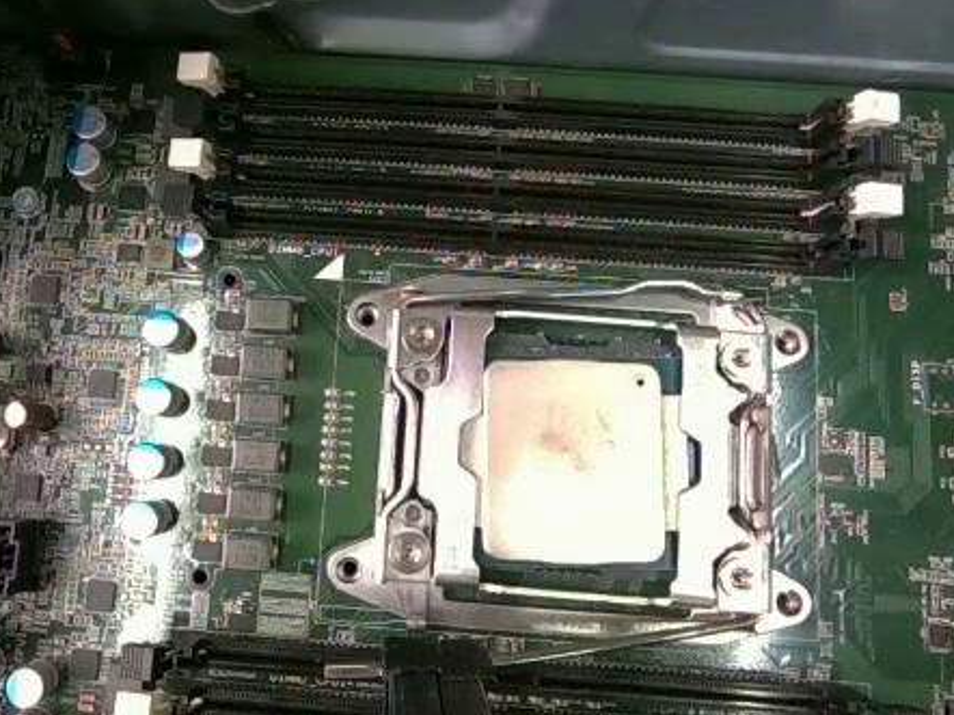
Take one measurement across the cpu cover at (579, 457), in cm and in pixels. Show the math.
True size: about 8.3 cm
Endpoints: (381, 453), (771, 461)
Size in the image = sqrt((771 - 381)^2 + (461 - 453)^2) = 390 px
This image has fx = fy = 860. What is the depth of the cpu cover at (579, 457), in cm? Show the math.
Depth = focal length * true size / size in the image = 860 * 8.3 / 390 = 18.3 cm
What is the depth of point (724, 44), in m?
0.19
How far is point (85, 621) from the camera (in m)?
0.18
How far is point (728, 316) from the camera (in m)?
0.19
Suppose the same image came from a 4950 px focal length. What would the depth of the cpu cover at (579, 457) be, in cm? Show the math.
Depth = focal length * true size / size in the image = 4950 * 8.3 / 390 = 105.3 cm
